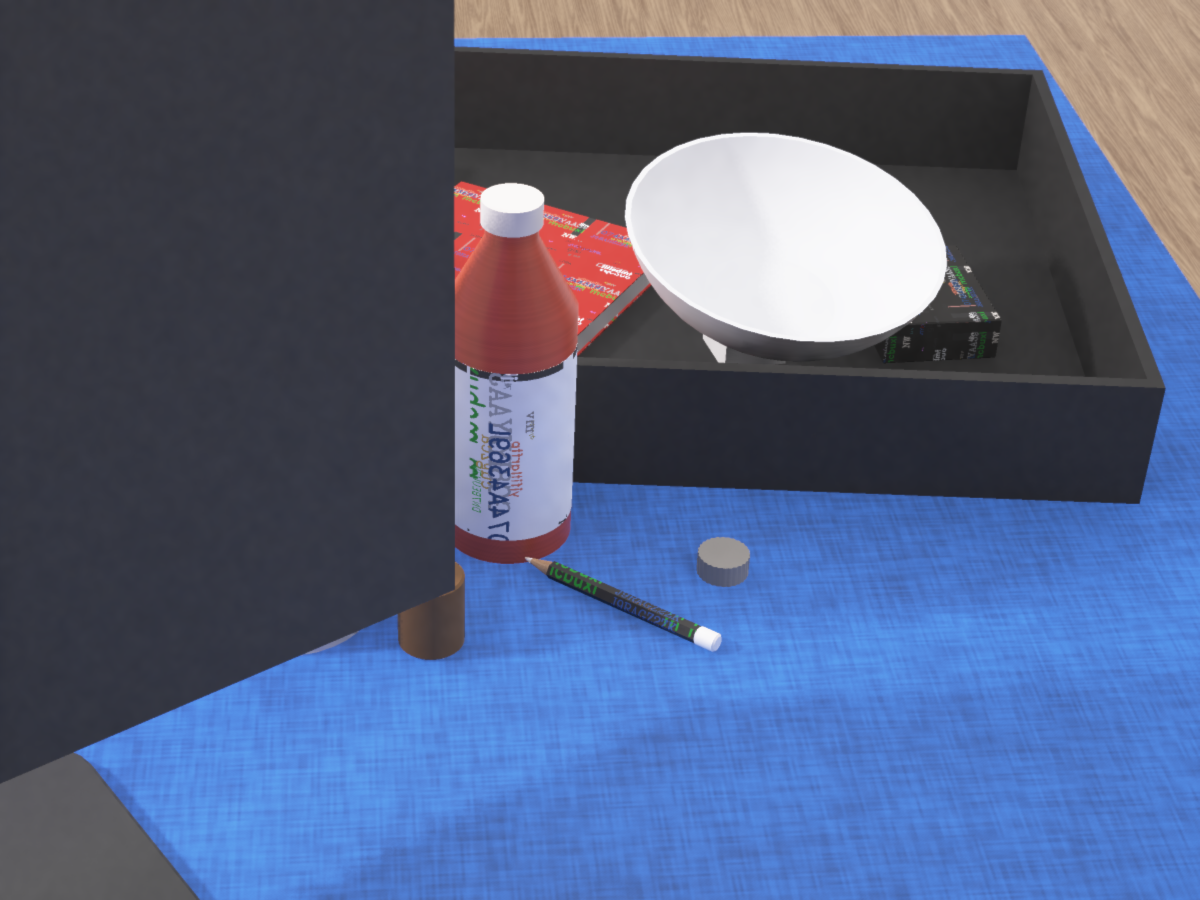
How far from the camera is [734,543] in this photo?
1077 millimetres

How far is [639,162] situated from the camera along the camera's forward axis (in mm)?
1449

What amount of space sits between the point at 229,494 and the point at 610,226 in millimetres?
564

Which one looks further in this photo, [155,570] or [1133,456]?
[1133,456]

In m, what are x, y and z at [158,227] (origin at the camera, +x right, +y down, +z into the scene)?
(-0.156, -0.078, 0.740)

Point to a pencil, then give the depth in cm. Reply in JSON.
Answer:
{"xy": [629, 604], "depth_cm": 103.9}

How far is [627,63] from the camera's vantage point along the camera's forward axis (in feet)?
4.659

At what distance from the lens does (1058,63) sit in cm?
360.4

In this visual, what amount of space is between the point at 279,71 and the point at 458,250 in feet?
1.857

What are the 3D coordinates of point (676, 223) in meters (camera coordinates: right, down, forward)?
(0.045, -0.132, 1.225)

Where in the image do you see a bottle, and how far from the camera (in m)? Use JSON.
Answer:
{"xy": [513, 386], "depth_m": 1.014}

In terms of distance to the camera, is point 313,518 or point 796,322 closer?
point 313,518

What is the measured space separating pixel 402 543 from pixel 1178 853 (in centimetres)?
36.6

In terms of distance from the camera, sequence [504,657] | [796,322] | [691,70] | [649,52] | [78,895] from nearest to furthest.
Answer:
[78,895]
[504,657]
[796,322]
[691,70]
[649,52]

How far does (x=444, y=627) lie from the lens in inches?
39.34

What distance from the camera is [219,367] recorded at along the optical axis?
78.6cm

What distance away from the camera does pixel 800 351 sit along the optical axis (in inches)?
44.40

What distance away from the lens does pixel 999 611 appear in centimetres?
105.8

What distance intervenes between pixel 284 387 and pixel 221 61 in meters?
0.141
